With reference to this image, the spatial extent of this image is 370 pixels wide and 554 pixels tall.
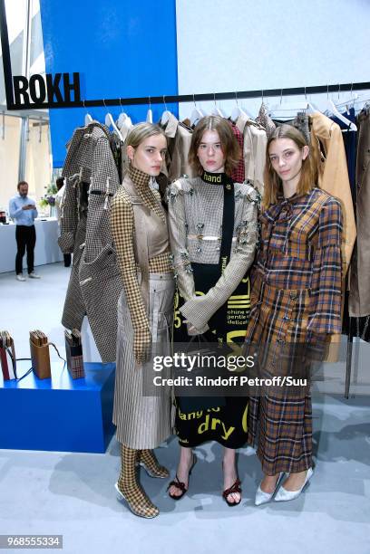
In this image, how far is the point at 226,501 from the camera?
2.25 m

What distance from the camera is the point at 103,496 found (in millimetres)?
2324

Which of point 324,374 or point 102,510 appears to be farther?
point 324,374

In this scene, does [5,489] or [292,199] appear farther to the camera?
[5,489]

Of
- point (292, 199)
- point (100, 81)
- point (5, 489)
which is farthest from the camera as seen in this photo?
point (100, 81)

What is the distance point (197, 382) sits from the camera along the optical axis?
215cm

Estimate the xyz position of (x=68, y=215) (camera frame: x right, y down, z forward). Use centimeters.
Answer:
(-71, -37, 270)

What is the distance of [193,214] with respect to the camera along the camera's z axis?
2029mm

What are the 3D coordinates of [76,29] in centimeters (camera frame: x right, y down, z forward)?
(-84, -193, 343)

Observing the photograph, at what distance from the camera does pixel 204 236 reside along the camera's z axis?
201cm

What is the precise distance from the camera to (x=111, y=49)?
3.43 m

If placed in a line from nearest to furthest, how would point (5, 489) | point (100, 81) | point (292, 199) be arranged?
point (292, 199) → point (5, 489) → point (100, 81)

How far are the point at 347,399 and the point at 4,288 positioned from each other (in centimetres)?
562

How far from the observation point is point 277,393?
2.10 m

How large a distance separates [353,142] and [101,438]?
2.22 meters

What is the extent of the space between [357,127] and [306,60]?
51.3 inches

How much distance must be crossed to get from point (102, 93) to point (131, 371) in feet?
7.75

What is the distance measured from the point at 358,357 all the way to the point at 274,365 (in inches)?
75.9

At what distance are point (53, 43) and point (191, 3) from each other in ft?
3.64

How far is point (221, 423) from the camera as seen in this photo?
2.21 meters

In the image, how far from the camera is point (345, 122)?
7.60 feet

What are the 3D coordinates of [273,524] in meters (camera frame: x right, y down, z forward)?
(0.42, 1.18, 2.10)

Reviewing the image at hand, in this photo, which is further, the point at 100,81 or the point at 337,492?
the point at 100,81
